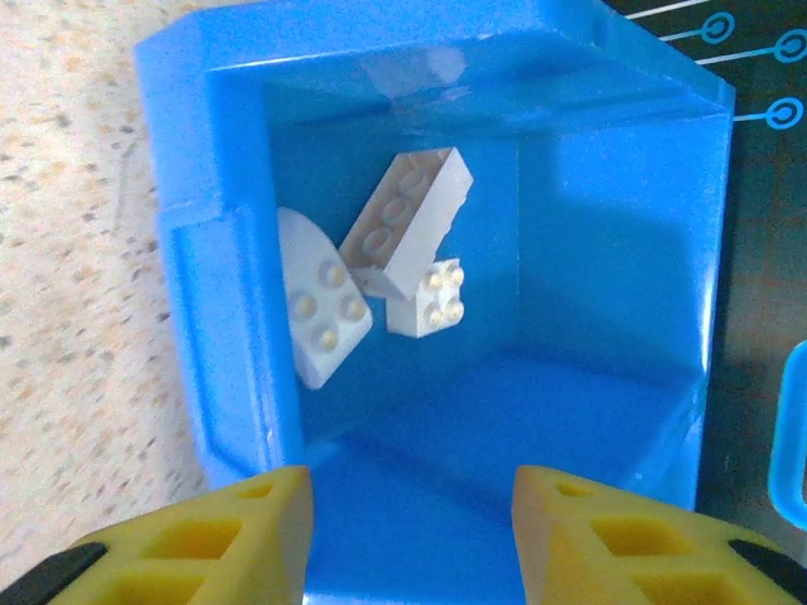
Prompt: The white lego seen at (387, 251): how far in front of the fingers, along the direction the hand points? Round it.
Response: 0.11 m

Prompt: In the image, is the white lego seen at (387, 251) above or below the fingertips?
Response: above

